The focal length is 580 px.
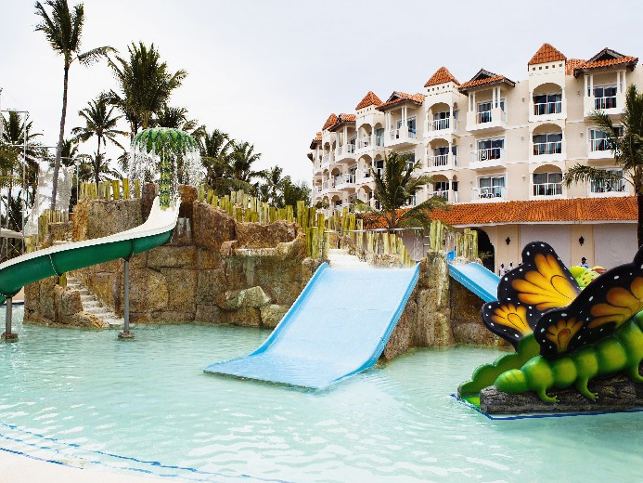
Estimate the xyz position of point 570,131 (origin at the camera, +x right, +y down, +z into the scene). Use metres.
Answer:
(12.43, -5.50, 29.17)

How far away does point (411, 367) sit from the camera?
28.1 feet

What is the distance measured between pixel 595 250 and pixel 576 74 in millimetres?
8778

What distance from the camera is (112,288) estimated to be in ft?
46.2

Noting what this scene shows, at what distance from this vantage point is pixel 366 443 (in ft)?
16.2

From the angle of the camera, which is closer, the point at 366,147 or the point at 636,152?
the point at 636,152

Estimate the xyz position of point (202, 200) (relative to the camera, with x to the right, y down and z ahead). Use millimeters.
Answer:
(-3093, -1074, 14935)

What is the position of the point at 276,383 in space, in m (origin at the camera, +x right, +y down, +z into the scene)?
(-0.57, 1.76, 7.16)

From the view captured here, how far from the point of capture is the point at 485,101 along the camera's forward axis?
31.9m

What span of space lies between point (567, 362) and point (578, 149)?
26.0 m

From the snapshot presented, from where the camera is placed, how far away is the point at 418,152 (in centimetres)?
3437

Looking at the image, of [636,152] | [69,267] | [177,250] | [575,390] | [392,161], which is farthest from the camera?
[392,161]

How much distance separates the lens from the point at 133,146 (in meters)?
19.4

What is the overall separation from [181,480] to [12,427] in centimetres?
243

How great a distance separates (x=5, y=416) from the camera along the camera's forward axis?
556cm

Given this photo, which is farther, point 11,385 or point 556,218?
point 556,218

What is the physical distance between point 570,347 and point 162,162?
46.8 ft

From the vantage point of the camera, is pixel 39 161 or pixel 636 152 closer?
pixel 636 152

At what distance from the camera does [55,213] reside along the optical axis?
16777 millimetres

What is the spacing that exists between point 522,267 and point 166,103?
24797 mm

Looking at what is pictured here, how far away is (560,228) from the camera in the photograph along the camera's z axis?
89.1 ft

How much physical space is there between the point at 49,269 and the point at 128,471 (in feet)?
26.0

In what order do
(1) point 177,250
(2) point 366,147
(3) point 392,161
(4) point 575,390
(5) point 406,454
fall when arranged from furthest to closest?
1. (2) point 366,147
2. (3) point 392,161
3. (1) point 177,250
4. (4) point 575,390
5. (5) point 406,454
